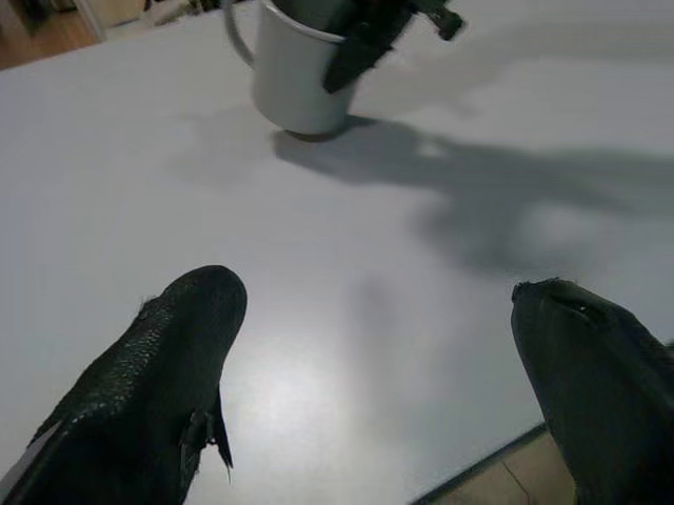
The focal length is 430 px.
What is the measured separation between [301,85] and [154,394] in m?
0.274

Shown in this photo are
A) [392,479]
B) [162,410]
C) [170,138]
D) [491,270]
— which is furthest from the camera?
[170,138]

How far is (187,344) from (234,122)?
0.359 meters

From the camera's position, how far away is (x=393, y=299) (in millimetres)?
268

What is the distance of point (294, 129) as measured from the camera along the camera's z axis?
339mm

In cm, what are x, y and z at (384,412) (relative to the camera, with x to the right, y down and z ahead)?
(2.4, 8.4, 22.3)

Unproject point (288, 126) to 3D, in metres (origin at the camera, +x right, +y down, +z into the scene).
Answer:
(-0.040, -0.098, 0.336)

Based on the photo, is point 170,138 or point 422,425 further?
point 170,138

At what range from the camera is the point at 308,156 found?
36.3 centimetres

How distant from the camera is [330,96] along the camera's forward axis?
31.1 centimetres

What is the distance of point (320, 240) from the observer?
0.303 metres

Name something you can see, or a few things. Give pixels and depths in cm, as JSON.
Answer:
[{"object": "white ceramic mug", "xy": [298, 69], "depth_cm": 28.9}]

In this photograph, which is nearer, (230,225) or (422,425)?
(422,425)

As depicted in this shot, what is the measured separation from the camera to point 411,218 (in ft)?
1.028

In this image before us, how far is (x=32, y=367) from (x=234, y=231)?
0.146m

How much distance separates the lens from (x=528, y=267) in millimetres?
280

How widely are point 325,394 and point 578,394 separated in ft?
0.558

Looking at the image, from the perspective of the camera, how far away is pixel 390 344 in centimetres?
24.8
